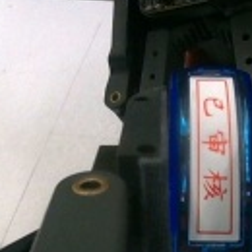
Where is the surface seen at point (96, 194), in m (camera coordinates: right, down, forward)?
(-0.005, 0.012, 0.073)

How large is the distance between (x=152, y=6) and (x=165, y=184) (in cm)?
11.0

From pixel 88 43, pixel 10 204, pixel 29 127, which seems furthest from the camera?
pixel 88 43

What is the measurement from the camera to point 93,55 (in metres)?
0.440

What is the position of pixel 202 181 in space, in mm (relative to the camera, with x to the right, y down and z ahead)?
(16, 12, 88)

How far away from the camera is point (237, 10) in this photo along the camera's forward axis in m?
0.161

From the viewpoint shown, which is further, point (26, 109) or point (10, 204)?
point (26, 109)

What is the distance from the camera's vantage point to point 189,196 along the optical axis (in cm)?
8.8

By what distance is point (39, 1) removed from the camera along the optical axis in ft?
1.755

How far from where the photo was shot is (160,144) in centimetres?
8.1

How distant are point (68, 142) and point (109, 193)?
0.273 meters

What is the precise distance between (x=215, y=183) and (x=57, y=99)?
310 millimetres

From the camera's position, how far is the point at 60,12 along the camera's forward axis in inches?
20.10

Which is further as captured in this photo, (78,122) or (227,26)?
(78,122)

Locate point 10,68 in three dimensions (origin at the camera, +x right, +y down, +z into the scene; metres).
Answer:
(-0.108, -0.053, 0.427)

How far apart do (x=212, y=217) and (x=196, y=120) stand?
0.022 meters

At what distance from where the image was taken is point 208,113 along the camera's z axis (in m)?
0.094

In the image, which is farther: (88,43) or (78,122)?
(88,43)

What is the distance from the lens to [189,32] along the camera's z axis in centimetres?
17.6

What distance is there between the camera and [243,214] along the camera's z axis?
0.286 ft

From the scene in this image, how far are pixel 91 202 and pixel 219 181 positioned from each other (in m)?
0.031

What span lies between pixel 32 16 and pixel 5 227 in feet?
0.968

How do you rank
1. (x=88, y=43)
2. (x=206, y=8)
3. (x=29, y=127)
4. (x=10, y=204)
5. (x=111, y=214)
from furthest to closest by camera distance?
(x=88, y=43), (x=29, y=127), (x=10, y=204), (x=206, y=8), (x=111, y=214)
